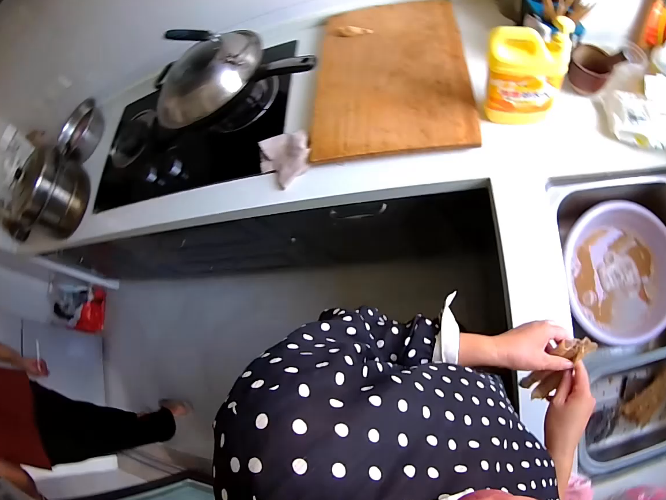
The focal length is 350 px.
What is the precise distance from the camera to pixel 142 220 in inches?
37.65

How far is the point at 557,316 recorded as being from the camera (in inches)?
21.32

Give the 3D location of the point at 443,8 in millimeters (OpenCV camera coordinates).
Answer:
(272, -641, 742)

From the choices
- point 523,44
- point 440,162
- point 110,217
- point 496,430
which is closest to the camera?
point 496,430

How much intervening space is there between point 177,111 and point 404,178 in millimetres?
557

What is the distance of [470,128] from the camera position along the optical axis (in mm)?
611

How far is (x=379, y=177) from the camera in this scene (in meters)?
0.673

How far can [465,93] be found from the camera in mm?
638

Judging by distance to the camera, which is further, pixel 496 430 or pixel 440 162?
pixel 440 162

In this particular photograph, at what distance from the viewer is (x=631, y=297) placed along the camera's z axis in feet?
1.974

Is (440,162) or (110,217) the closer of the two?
(440,162)

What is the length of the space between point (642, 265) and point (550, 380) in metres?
0.503

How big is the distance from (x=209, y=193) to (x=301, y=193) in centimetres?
25.9

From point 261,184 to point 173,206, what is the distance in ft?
0.990

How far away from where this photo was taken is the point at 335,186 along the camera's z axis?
2.334ft

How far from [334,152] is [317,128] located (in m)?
0.081

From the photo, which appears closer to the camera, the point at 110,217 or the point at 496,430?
the point at 496,430

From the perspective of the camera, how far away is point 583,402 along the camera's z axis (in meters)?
0.321

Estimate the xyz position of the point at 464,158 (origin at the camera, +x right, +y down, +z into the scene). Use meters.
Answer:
(0.249, -0.175, 0.625)

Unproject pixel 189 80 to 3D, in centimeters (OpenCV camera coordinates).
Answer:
(-35.4, -38.8, 72.0)

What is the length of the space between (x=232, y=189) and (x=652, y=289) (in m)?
1.037

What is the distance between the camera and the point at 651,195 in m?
0.553

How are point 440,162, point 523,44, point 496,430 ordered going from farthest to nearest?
1. point 440,162
2. point 523,44
3. point 496,430
